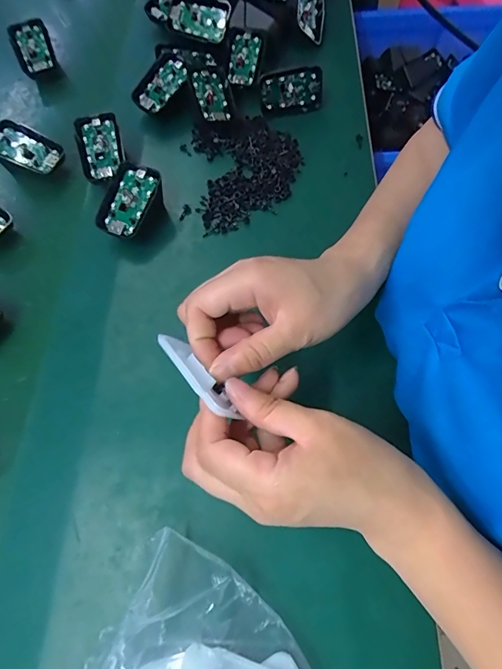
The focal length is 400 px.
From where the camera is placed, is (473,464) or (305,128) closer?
(473,464)

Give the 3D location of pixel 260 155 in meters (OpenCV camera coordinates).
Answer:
(0.011, -0.187, 0.426)

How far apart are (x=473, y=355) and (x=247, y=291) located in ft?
0.398

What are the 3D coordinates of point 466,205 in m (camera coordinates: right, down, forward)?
(0.115, -0.068, 0.211)

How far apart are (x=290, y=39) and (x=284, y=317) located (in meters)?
0.438

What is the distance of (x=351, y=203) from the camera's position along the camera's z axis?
405mm

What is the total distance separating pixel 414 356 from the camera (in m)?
0.242

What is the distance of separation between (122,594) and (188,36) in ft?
1.769

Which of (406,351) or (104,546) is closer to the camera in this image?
(406,351)

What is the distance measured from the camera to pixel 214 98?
43.7 cm

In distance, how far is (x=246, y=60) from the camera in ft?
1.529

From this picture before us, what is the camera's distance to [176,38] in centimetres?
45.7

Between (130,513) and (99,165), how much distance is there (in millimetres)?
323

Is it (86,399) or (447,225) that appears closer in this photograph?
(447,225)

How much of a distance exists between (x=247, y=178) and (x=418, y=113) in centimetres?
50.8

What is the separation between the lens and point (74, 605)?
0.263 meters

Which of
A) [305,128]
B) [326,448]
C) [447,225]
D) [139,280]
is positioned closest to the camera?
[326,448]

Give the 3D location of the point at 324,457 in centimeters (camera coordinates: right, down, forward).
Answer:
(3.5, 5.9, 19.0)

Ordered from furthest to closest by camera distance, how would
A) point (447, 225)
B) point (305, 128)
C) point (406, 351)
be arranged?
point (305, 128) → point (406, 351) → point (447, 225)

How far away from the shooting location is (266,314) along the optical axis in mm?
240

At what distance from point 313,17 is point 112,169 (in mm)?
331

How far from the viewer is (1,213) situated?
0.398 meters

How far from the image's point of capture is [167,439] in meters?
0.312
